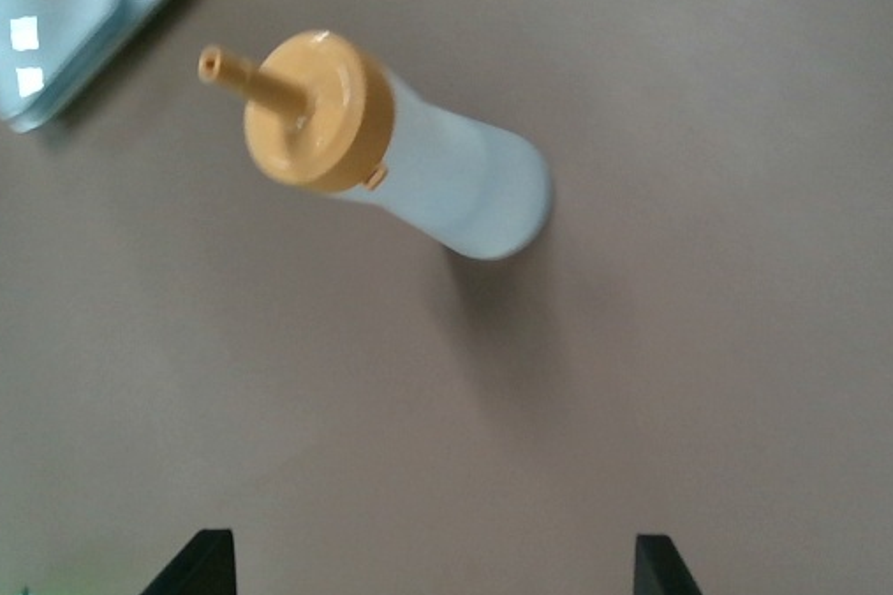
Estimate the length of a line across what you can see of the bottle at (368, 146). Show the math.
Actual span ≈ 4.8 cm
Endpoints: (340, 197), (403, 84)
Span in pixels = √((403 - 340)² + (197 - 84)²) = 129 px
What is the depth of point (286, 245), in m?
0.426
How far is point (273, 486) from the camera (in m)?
0.419
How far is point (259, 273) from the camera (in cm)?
43.4
